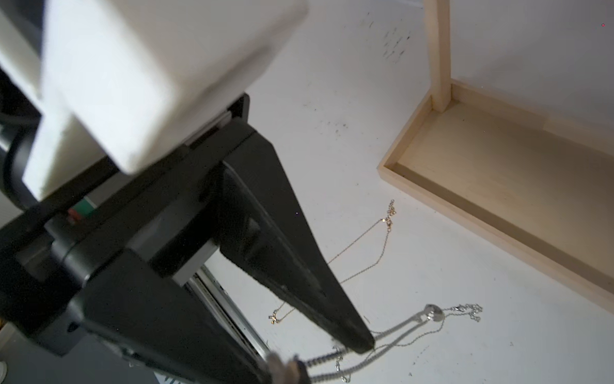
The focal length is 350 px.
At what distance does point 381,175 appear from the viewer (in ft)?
1.60

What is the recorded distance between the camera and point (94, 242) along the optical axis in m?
0.10

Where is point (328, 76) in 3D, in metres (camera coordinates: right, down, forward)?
(0.034, -0.184, 0.595)

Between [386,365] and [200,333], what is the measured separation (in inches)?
14.92

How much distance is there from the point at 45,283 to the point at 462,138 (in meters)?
0.48

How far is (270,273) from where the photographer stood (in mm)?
143

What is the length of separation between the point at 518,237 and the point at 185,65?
0.46 metres

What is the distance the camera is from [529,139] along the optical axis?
45.3cm

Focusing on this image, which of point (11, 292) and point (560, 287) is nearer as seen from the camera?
point (11, 292)

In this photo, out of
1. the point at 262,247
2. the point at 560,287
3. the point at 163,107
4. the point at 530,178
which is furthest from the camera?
the point at 530,178

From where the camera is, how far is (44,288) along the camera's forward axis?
0.325 ft

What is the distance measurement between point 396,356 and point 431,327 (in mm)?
52

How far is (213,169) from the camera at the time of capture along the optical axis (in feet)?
0.39

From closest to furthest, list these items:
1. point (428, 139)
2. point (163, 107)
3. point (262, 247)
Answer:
point (163, 107) → point (262, 247) → point (428, 139)

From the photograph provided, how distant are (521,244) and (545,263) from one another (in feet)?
0.09

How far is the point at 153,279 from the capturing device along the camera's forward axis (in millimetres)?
97

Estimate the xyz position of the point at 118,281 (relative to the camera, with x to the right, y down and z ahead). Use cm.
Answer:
(-5.2, 2.3, 9.3)

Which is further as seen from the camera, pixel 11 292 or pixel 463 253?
pixel 463 253

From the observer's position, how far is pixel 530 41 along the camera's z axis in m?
0.50

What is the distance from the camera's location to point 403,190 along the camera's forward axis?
0.48 m

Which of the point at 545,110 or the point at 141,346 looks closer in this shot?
the point at 141,346

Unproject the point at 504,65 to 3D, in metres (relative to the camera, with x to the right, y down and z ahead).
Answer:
(0.269, -0.163, 0.498)
